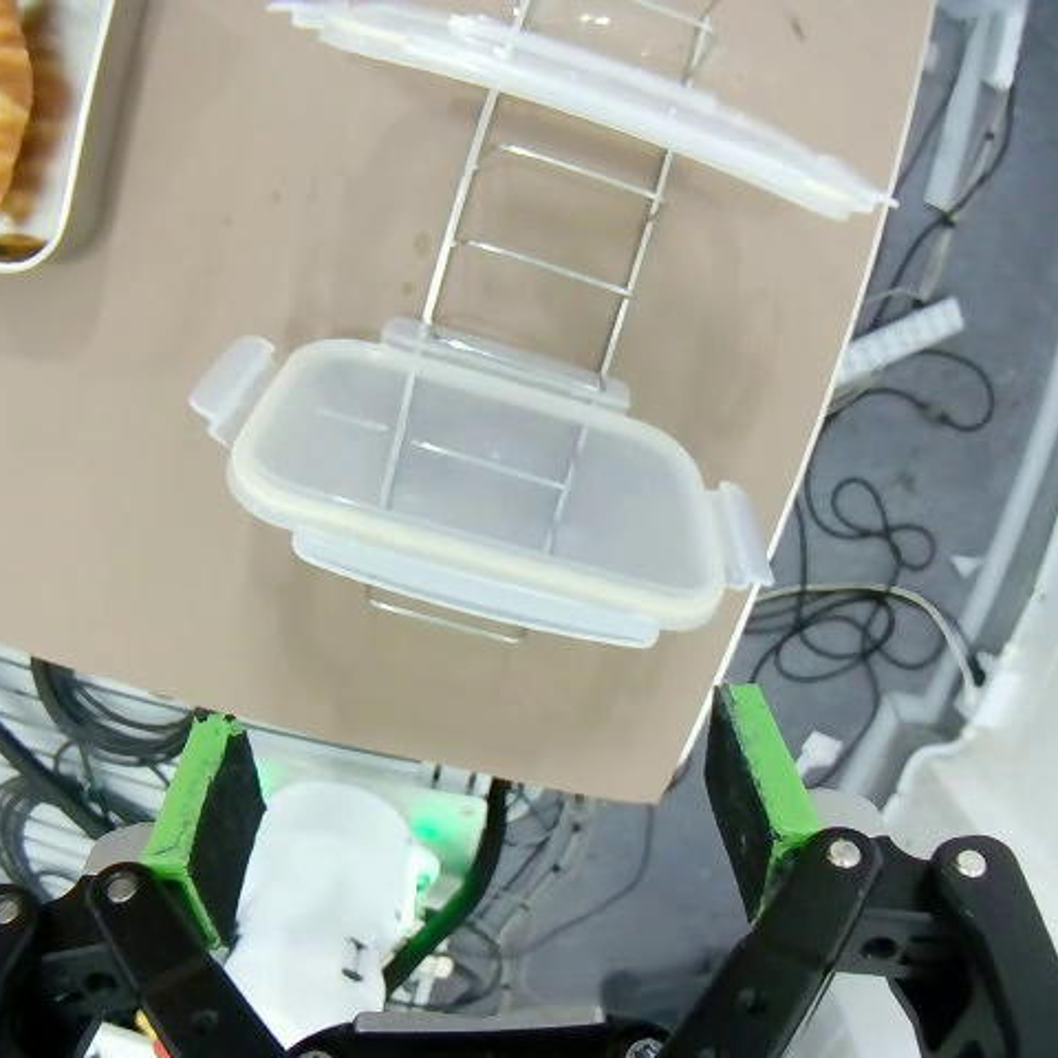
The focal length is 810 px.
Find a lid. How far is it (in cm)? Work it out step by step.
Position in the image: (468, 490)
Edges: (242, 424), (768, 575)
Size in pixels = √((768 − 242)² + (575 − 424)²) = 547 px
Actual size ≈ 20.9 cm
Distance from the camera = focal length × actual size / size in pixels = 810 × 20.9 / 547 = 30.9 cm
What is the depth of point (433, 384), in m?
0.346
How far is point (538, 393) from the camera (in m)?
0.377
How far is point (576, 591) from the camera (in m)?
0.260
